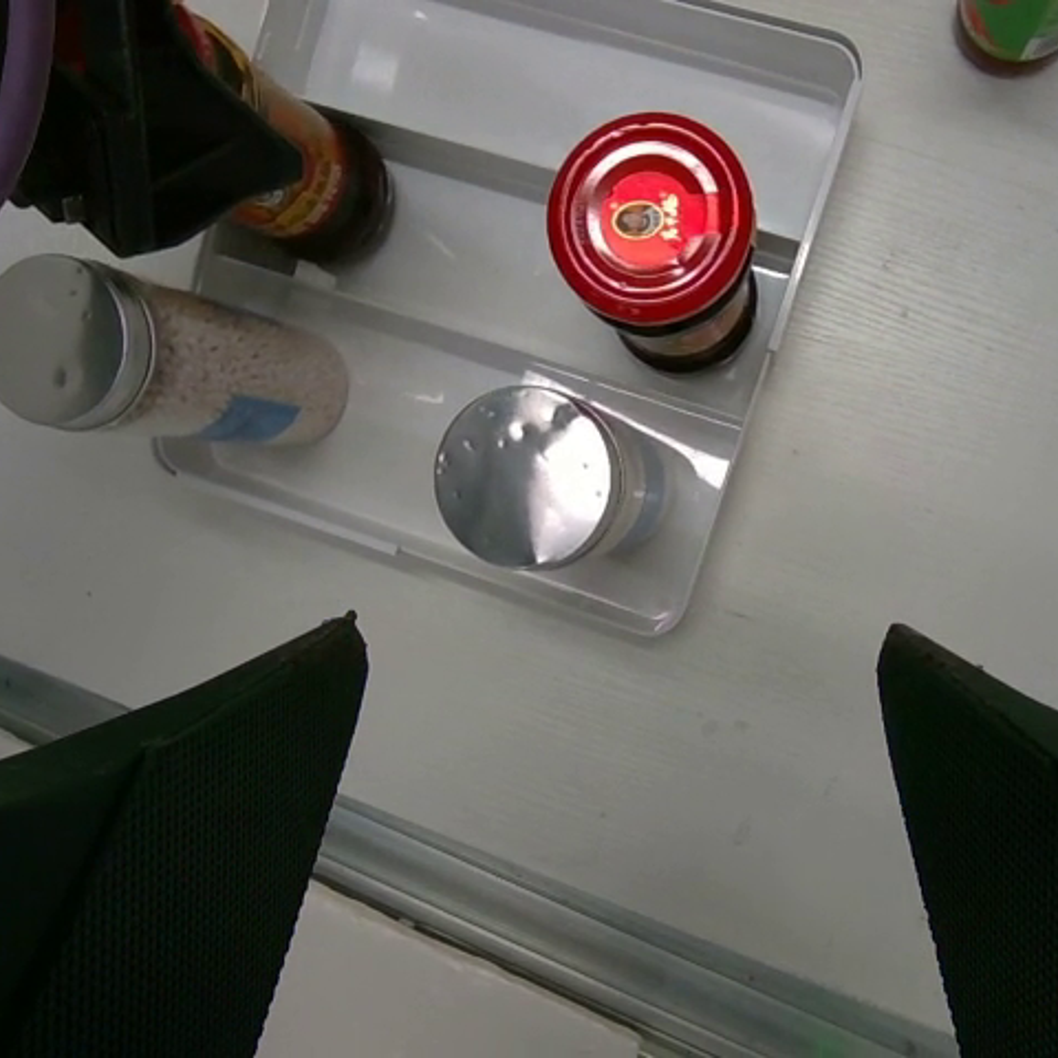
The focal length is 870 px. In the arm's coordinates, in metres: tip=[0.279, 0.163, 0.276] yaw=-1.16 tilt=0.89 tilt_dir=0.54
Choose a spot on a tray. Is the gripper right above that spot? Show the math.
Tray: at (474, 93)
Spot straight below the gripper: (728, 575)
Error right in the image ≈ -0.123 m
Error up in the image ≈ 0.231 m
Image right, in the arm's axes = (cos(yaw), sin(yaw)) = (cos(-1.16), sin(-1.16)) = (0.399, -0.917)
Image up, in the arm's axes = (-sin(yaw), cos(yaw)) = (0.917, 0.399)
Move = error right · image right + error up · image up = -0.123 · (0.399, -0.917) + 0.231 · (0.917, 0.399) = (0.163, 0.205) m
Goal = tip + move = (0.279, 0.163) + (0.163, 0.205) = (0.442, 0.368) m
Length of the move = √(0.163² + 0.205²) = 0.262 m
Lined up (within 0.02 m)? 0.262 ≥ 0.02, so no
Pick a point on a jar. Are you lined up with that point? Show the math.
Jar: at (89, 347)
Spot straight below the gripper: (728, 575)
Error right in the image ≈ -0.200 m
Error up in the image ≈ 0.079 m
Image right, in the arm's axes = (cos(yaw), sin(yaw)) = (cos(-1.16), sin(-1.16)) = (0.399, -0.917)
Image up, in the arm's axes = (-sin(yaw), cos(yaw)) = (0.917, 0.399)
Move = error right · image right + error up · image up = -0.200 · (0.399, -0.917) + 0.079 · (0.917, 0.399) = (-0.007, 0.215) m
Goal = tip + move = (0.279, 0.163) + (-0.007, 0.215) = (0.272, 0.378) m
Length of the move = √((-0.007)² + 0.215²) = 0.215 m
Lined up (within 0.02 m)? 0.215 ≥ 0.02, so no
